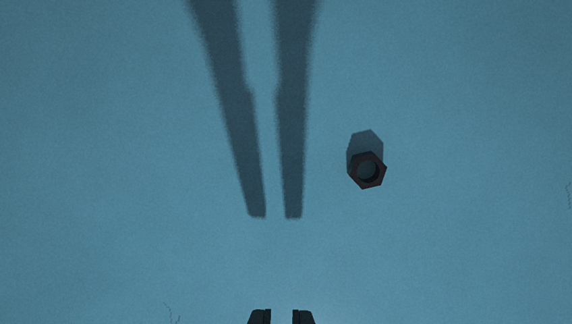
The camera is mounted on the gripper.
Of the spot at [241, 279] and the spot at [314, 5], the one farther from the camera is the spot at [241, 279].
The depth at the nut at [376, 175] is 144 mm.
The real-world distance between the spot at [394, 125] and the nut at [376, 175] is approximately 21 mm.
